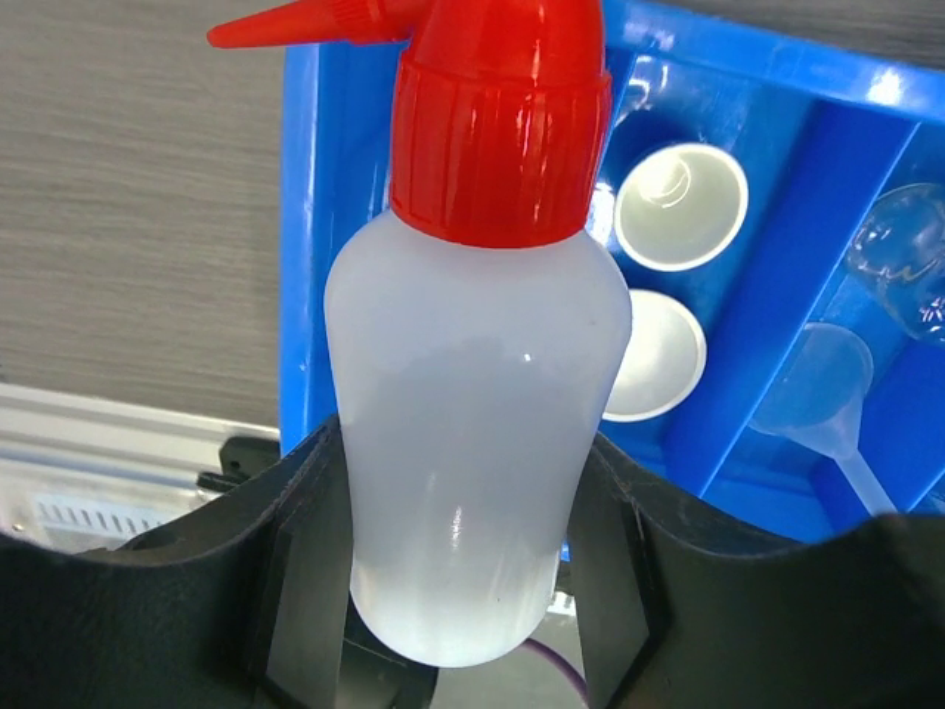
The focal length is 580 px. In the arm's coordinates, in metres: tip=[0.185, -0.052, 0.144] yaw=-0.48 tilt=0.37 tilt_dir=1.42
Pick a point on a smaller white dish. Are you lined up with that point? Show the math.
Smaller white dish: pixel (665, 358)
Where the gripper would land: (498, 252)
Error right in the image ~ 0.075 m
Error up in the image ~ -0.036 m
Image right, in the arm's axes = (cos(yaw), sin(yaw)) = (cos(-0.48), sin(-0.48)) = (0.887, -0.462)
Image up, in the arm's axes = (-sin(yaw), cos(yaw)) = (0.462, 0.887)
Move = error right * image right + error up * image up = 0.075 * (0.887, -0.462) + (-0.036) * (0.462, 0.887) = (0.050, -0.067) m
Target = tip + move = (0.185, -0.052) + (0.050, -0.067) = (0.235, -0.119) m
Length of the move = sqrt(0.050**2 + (-0.067)**2) = 0.084 m
Lined up (within 0.02 m)? 0.084 >= 0.02, so no
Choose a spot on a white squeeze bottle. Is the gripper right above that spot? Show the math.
White squeeze bottle: pixel (477, 313)
Where the gripper would land: (498, 252)
Error right in the image ~ 0.008 m, ignoring height (the point only appears left of the landing spot because of the viewpoint)
Error up in the image ~ 0.054 m, ignoring height (the point only appears below the landing spot because of the viewpoint)
Image right, in the arm's axes = (cos(yaw), sin(yaw)) = (cos(-0.48), sin(-0.48)) = (0.887, -0.462)
Image up, in the arm's axes = (-sin(yaw), cos(yaw)) = (0.462, 0.887)
Move = error right * image right + error up * image up = 0.008 * (0.887, -0.462) + 0.054 * (0.462, 0.887) = (0.032, 0.044) m
Target = tip + move = (0.185, -0.052) + (0.032, 0.044) = (0.217, -0.008) m
Length of the move = sqrt(0.032**2 + 0.044**2) = 0.054 m
Lined up (within 0.02 m)? 0.054 >= 0.02, so no
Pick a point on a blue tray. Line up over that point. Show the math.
Blue tray: pixel (829, 129)
Where the gripper would land: (498, 252)
Error right in the image ~ 0.117 m
Error up in the image ~ 0.059 m
Image right, in the arm's axes = (cos(yaw), sin(yaw)) = (cos(-0.48), sin(-0.48)) = (0.887, -0.462)
Image up, in the arm's axes = (-sin(yaw), cos(yaw)) = (0.462, 0.887)
Move = error right * image right + error up * image up = 0.117 * (0.887, -0.462) + 0.059 * (0.462, 0.887) = (0.131, -0.002) m
Target = tip + move = (0.185, -0.052) + (0.131, -0.002) = (0.316, -0.054) m
Length of the move = sqrt(0.131**2 + (-0.002)**2) = 0.131 m
Lined up before moving (within 0.02 m)? 0.131 >= 0.02, so no
